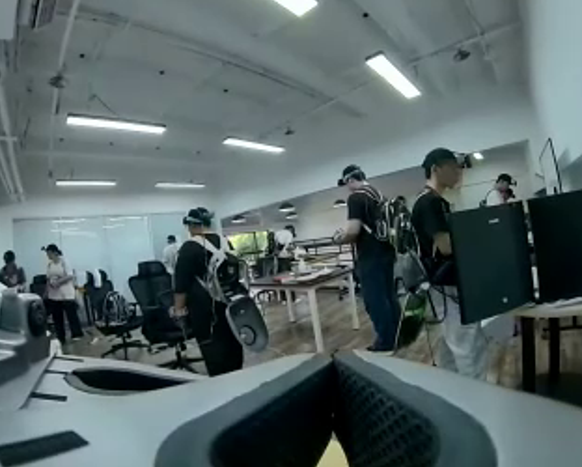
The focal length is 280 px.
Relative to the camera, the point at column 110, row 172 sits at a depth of 19.2 feet.
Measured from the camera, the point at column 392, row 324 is 7.8 feet away.
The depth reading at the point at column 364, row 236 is 7.8 feet.
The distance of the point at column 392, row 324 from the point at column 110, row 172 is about 21.0 feet.
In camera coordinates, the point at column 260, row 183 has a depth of 20.6 feet.
